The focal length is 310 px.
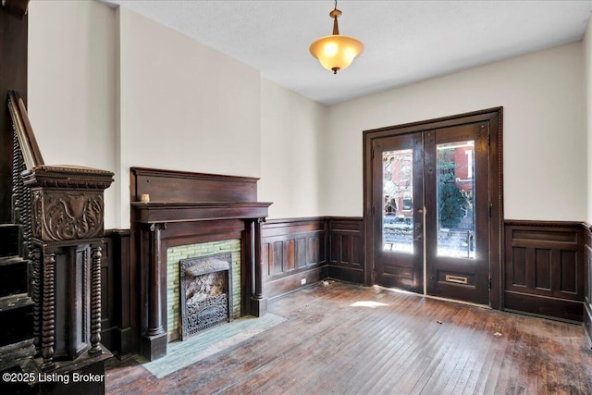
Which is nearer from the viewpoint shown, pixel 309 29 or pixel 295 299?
pixel 309 29

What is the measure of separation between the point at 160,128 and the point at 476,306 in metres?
4.49

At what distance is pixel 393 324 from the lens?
140 inches

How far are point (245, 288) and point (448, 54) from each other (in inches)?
151

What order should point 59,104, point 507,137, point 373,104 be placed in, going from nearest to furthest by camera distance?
point 59,104
point 507,137
point 373,104

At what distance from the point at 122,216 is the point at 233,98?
6.33 ft

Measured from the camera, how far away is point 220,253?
3621mm

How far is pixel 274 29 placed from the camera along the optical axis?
126 inches

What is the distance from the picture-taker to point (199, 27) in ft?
10.4

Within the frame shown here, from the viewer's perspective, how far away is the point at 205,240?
3.46 m

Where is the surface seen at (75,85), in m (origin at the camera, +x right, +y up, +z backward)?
(-1.91, 0.97, -2.66)

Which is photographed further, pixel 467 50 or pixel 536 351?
pixel 467 50

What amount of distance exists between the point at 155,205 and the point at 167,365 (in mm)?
1400

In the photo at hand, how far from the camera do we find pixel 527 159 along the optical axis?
380cm

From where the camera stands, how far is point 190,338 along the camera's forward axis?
3170mm

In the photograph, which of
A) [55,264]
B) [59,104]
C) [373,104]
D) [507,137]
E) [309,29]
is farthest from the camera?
[373,104]

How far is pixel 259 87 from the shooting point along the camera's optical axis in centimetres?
423

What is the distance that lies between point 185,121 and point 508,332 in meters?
4.15

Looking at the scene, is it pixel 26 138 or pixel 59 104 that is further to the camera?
pixel 59 104

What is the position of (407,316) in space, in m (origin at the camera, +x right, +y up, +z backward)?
(1.37, -1.47, -3.78)

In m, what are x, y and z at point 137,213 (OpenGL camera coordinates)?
(-1.49, -0.15, -2.88)

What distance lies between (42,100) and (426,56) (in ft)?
13.3

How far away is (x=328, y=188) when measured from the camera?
563cm
